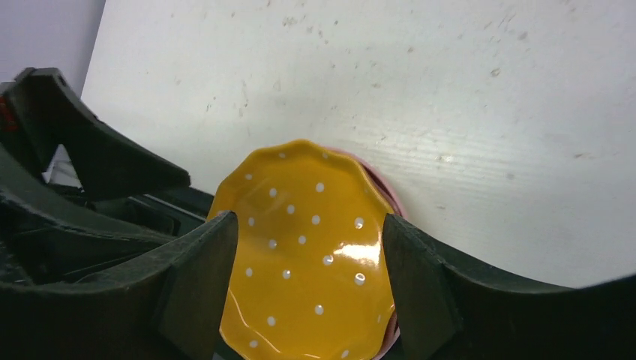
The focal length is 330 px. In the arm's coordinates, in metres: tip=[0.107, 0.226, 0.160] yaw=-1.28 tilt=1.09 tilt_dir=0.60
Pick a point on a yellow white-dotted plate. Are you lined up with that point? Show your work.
Yellow white-dotted plate: at (310, 307)
Going straight down, the gripper lands at: (402, 222)
Offset right in the image ~ -0.065 m
Offset up in the image ~ -0.071 m
Image right, in the arm's axes = (cos(yaw), sin(yaw)) = (cos(-1.28), sin(-1.28)) = (0.287, -0.958)
Image up, in the arm's axes = (-sin(yaw), cos(yaw)) = (0.958, 0.287)
Move = offset right * image right + offset up * image up = -0.065 * (0.287, -0.958) + (-0.071) * (0.958, 0.287) = (-0.087, 0.042) m
Target = tip + move = (0.107, 0.226) + (-0.087, 0.042) = (0.020, 0.268) m
Distance to move = sqrt((-0.087)**2 + 0.042**2) = 0.097 m
Lined up (within 0.02 m)? 0.097 >= 0.02, so no
